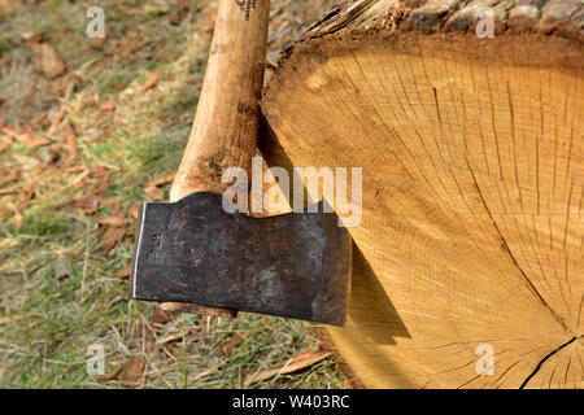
the wood chip at x=287, y=366 z-depth: 83.1cm
deeper of pixel x=92, y=335 and pixel x=330, y=231: pixel x=92, y=335
more distant of pixel x=388, y=318 / pixel x=349, y=70: pixel x=388, y=318
viewer distance to the axe head: 63.0cm
distance between the wood chip at x=287, y=366 and pixel x=349, y=70: 34.2cm
distance from pixel x=388, y=318 to the axe head at x=243, y=258: 13.3cm
